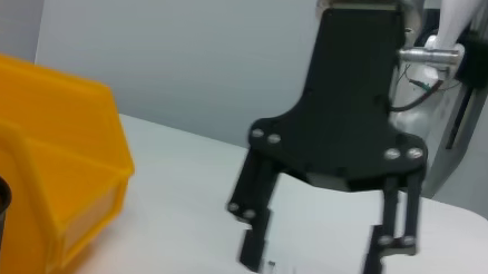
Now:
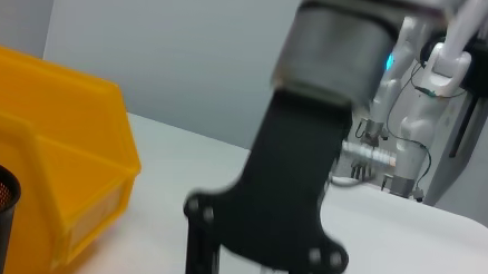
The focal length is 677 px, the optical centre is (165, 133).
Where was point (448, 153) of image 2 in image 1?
[444, 145]
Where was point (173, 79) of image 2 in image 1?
[166, 79]
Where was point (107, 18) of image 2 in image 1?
[98, 20]
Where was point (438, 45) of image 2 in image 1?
[431, 37]
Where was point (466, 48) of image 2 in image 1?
[459, 40]
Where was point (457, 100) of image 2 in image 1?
[452, 92]
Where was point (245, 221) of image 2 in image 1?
moved
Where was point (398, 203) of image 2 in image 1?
hidden
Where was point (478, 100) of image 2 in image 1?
[473, 91]
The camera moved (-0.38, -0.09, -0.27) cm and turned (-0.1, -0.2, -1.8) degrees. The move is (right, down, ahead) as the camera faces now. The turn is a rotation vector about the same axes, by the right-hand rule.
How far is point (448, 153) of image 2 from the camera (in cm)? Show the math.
Match in image 1: (444, 145)
Lens distortion: small
Without the rotation = (444, 145) rotated by (0.1, 0.2, 1.8) degrees = (446, 153)
Disparity in x = 446 - 448 = -2 px, too small to triangulate
Depth ≈ 198.1 cm
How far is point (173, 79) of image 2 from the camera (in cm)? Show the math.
Match in image 1: (166, 79)
Lens distortion: small
Without the rotation = (166, 79) rotated by (0.1, 0.2, 1.8) degrees = (170, 78)
Disparity in x = 170 - 173 = -3 px, too small to triangulate
Depth ≈ 93.2 cm
